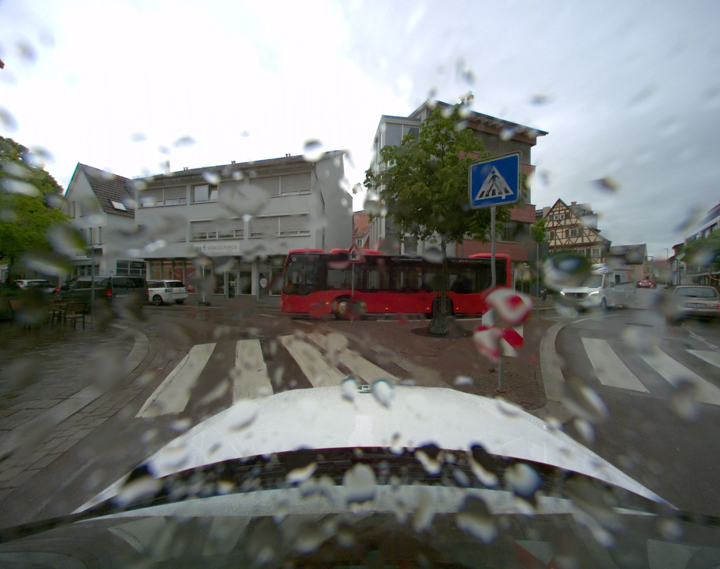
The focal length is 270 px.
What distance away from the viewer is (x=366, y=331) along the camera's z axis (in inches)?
331

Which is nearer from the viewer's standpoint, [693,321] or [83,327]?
[83,327]

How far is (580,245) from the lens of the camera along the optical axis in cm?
3690

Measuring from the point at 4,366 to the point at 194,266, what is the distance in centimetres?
1928

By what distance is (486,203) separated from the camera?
456cm

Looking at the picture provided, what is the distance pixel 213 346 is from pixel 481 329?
6241 mm

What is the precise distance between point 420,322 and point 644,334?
657 cm

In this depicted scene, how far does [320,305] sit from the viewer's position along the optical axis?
37.7 ft

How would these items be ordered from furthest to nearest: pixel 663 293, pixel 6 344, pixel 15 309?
pixel 663 293, pixel 15 309, pixel 6 344

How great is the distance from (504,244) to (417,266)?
10.7m

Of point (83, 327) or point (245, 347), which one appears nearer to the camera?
point (245, 347)

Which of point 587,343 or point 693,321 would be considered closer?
point 587,343

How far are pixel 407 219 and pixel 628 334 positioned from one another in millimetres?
7433

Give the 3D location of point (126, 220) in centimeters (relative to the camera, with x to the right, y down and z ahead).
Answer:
(-2130, -549, 2404)

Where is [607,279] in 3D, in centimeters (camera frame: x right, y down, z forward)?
(1399, -19, 1552)

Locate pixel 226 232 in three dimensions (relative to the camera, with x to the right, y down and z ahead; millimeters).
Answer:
(-9934, -3564, 19305)

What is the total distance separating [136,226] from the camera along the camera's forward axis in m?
21.1

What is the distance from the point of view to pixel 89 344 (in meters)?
6.58

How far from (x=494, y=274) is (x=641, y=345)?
6.51m

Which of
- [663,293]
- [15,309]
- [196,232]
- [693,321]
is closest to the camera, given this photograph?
[15,309]

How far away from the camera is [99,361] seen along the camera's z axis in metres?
5.24

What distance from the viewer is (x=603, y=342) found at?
266 inches

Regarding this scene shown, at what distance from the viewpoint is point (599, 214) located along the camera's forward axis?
185ft
